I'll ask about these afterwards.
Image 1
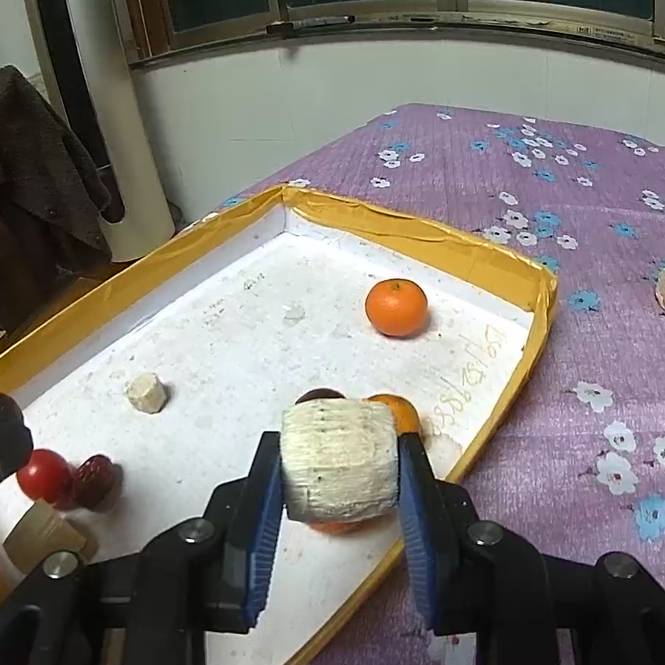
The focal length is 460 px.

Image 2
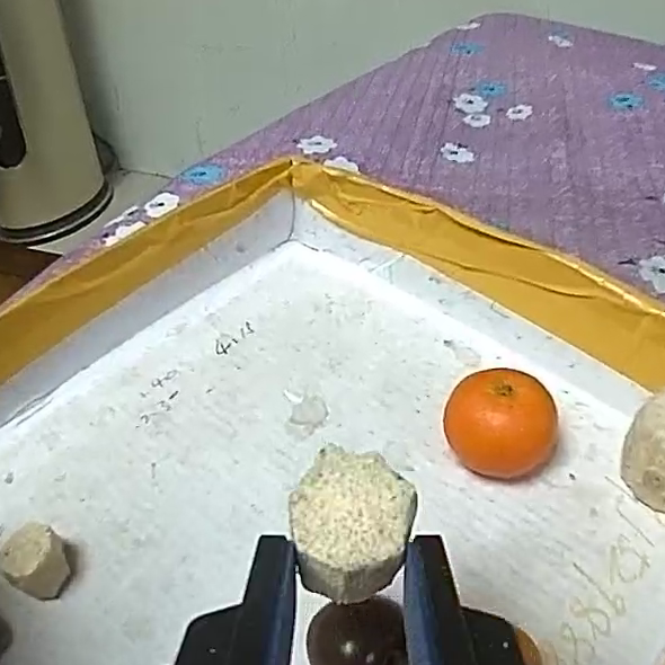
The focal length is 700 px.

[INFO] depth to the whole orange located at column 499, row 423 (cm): 19.5
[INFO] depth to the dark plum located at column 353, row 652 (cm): 15.5
